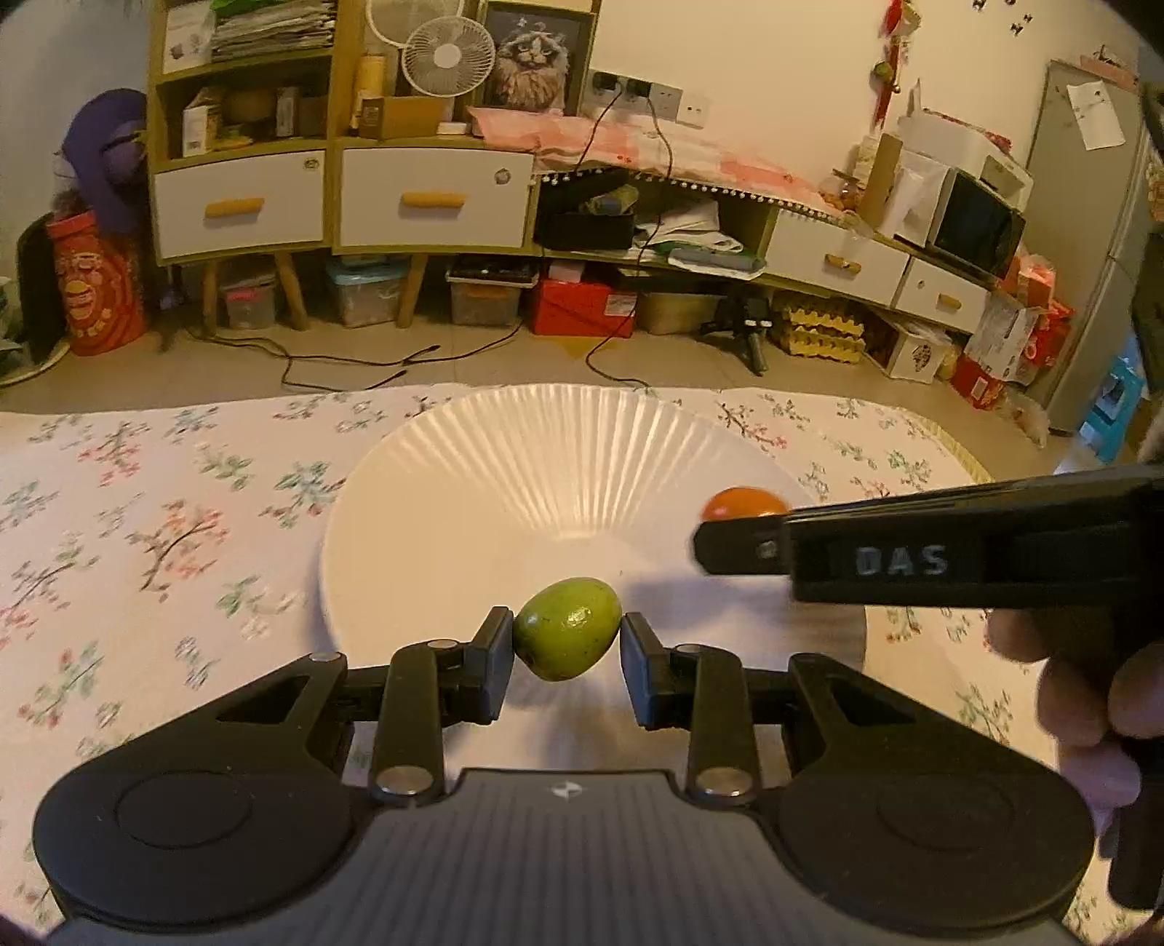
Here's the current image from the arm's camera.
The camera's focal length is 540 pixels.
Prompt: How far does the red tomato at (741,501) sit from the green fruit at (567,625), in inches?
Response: Approx. 3.0 in

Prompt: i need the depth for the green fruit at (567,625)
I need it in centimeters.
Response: Approx. 14.2 cm

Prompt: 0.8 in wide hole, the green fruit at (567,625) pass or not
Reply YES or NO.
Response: NO

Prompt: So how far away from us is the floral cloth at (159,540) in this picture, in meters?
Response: Approx. 0.203 m

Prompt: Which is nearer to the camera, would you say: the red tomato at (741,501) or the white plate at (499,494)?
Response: The red tomato

